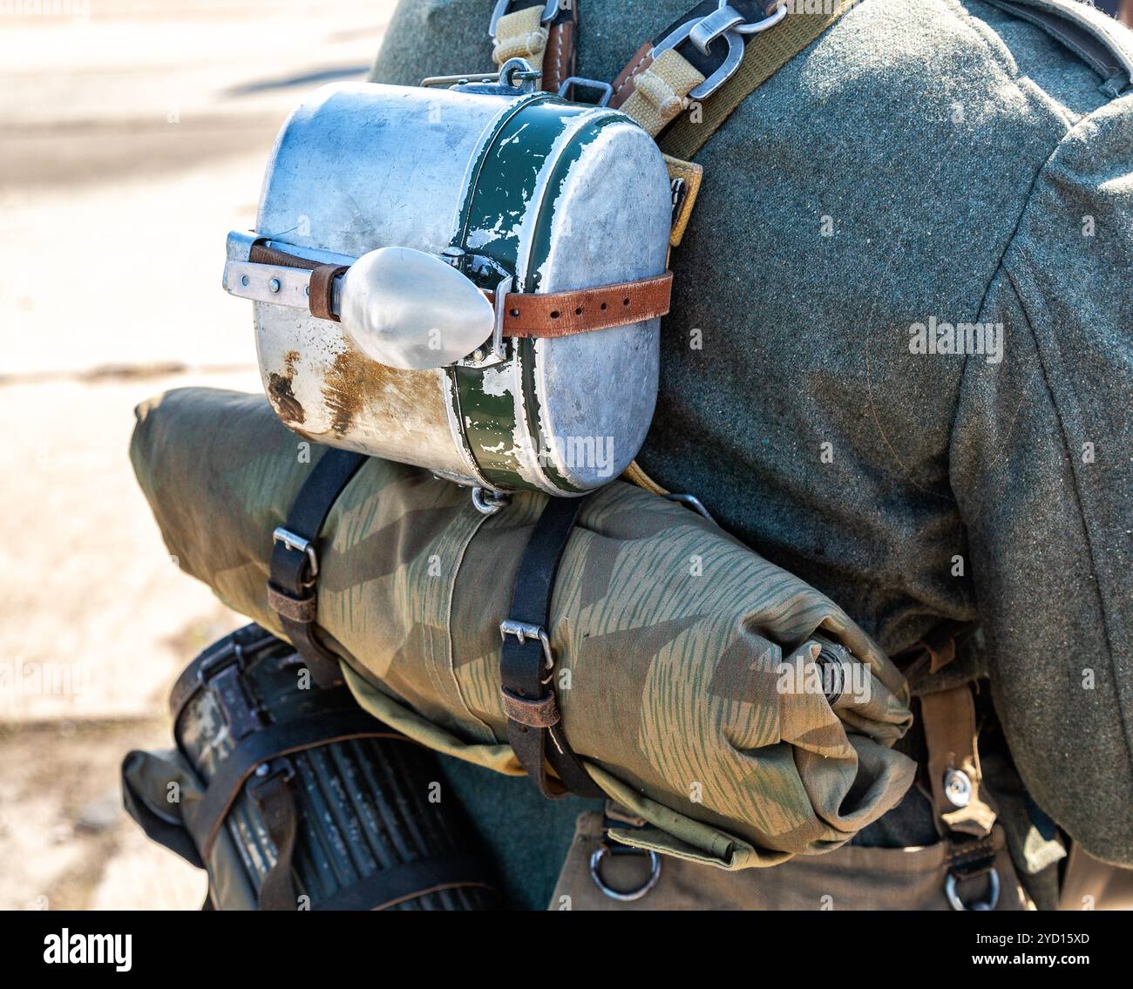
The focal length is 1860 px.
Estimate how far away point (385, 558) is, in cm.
82.5
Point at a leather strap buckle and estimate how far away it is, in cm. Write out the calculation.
Position in the image: (527, 634)
Edge pixels: (505, 619), (554, 663)
Size in pixels = √((554 − 505)² + (663 − 619)²) = 66 px
Physical size ≈ 2.7 cm
Distance from the camera = focal length × physical size / size in pixels = 1860 × 2.7 / 66 = 76.1 cm
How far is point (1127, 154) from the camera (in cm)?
74.9
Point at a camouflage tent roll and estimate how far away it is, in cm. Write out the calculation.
Position in the image: (624, 633)
Edge pixels: (132, 451), (907, 780)
Size in pixels = √((907 − 132)² + (780 − 451)²) = 842 px
Physical size ≈ 35.1 cm
Distance from the camera = focal length × physical size / size in pixels = 1860 × 35.1 / 842 = 77.5 cm
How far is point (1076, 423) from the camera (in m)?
0.75
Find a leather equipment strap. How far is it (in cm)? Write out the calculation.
Position in the image: (517, 305)
Edge pixels: (248, 257), (667, 312)
Size in pixels = √((667 − 248)² + (312 − 257)²) = 423 px
Physical size ≈ 16.7 cm
Distance from the camera = focal length × physical size / size in pixels = 1860 × 16.7 / 423 = 73.4 cm
